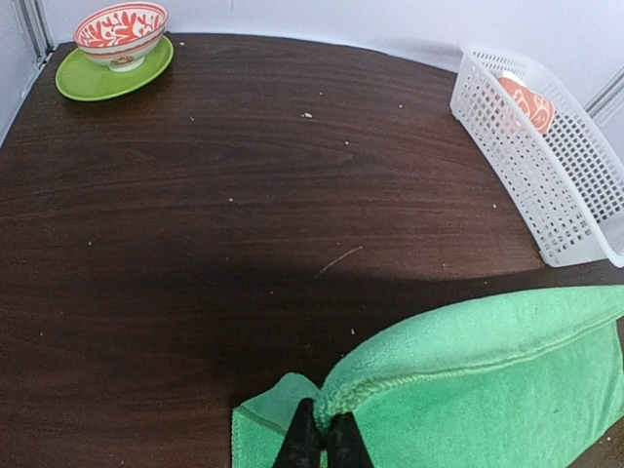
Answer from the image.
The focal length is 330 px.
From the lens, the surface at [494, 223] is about 354 millimetres away.
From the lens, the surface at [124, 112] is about 291 millimetres away.
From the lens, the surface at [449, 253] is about 316 millimetres away.
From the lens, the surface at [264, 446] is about 196 millimetres away.
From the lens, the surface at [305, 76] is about 383 millimetres away.
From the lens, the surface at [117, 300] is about 217 millimetres away.
